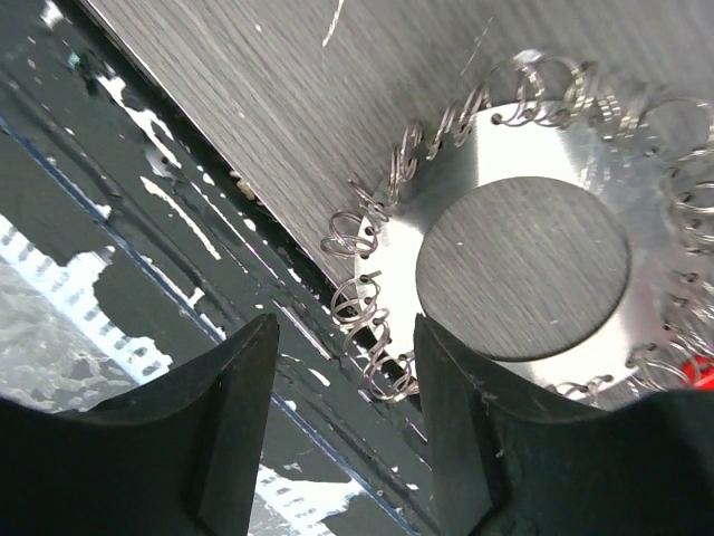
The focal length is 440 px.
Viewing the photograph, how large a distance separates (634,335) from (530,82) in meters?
0.115

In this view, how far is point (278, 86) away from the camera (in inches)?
6.71

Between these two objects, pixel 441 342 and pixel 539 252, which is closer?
pixel 441 342

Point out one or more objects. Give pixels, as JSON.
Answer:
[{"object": "keyring", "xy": [497, 141]}]

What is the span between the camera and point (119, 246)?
8.39 inches

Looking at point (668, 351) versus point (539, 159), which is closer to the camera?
point (539, 159)

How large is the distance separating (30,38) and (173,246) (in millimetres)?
101

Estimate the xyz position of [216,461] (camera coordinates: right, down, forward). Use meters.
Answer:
(-0.026, 0.036, 0.083)

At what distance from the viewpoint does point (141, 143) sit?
191 mm

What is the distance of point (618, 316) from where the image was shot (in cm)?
18.4

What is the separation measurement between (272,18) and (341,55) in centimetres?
2.9

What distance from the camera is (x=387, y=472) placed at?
0.249 metres

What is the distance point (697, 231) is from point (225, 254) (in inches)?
7.70

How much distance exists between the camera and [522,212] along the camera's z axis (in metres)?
0.174

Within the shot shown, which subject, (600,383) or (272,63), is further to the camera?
(600,383)

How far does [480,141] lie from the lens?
0.541 ft

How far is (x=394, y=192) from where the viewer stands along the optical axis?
17.9 cm

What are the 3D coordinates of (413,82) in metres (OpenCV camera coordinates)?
(0.023, -0.070, 0.161)
